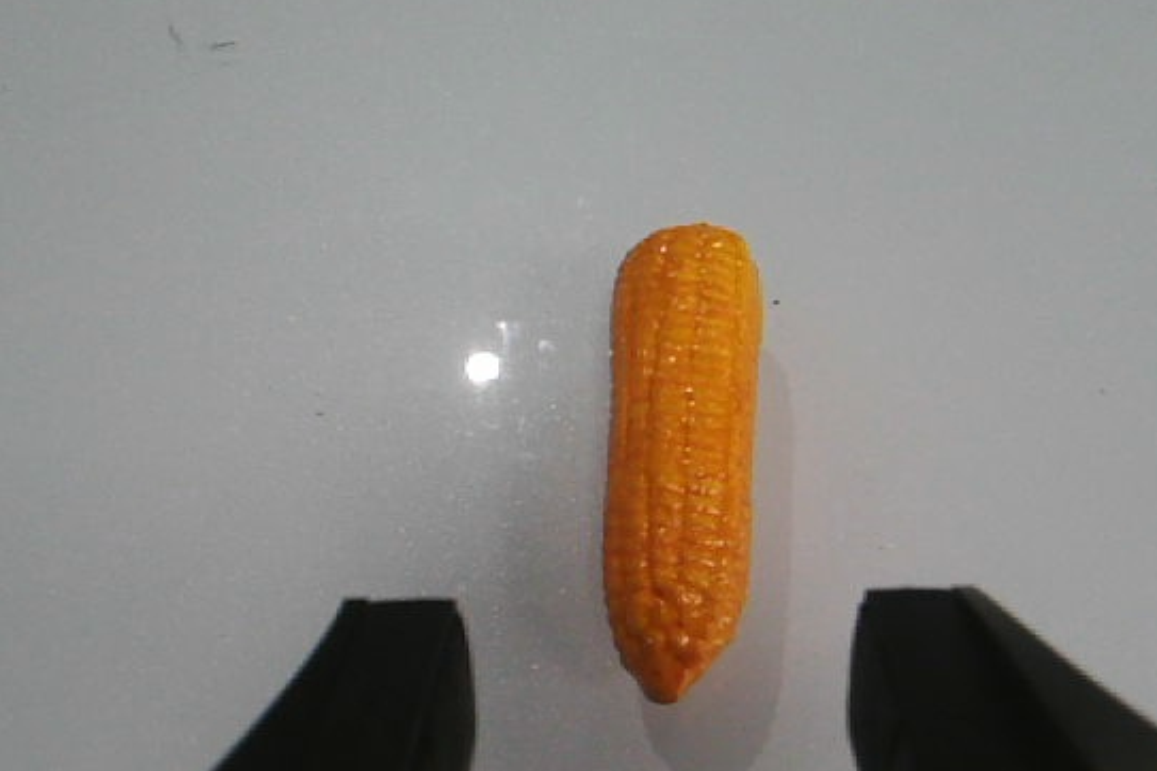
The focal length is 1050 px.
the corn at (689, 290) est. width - 3.8 cm
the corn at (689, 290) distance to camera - 29.1 cm
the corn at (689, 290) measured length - 13.1 cm
